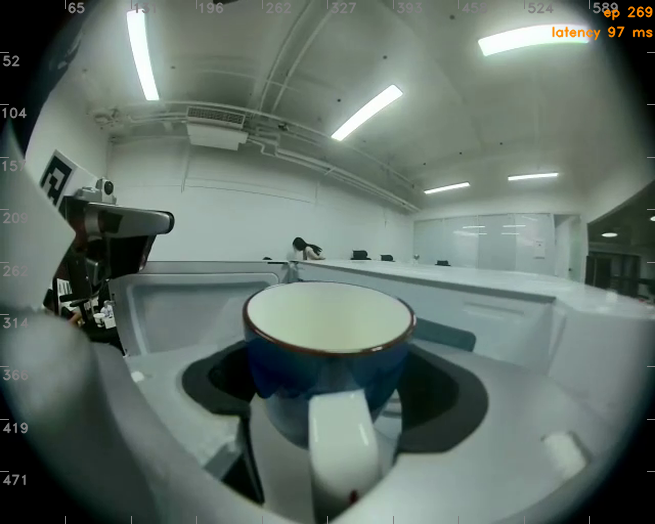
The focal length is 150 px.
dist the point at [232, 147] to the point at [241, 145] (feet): 1.2
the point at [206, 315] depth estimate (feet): 0.8
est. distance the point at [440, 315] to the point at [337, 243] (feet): 12.4
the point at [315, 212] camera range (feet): 11.4
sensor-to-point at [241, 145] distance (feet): 8.1
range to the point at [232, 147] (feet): 7.2
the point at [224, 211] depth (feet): 8.2
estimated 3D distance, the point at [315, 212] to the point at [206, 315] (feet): 11.4
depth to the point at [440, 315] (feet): 0.3
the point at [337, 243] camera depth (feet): 12.7
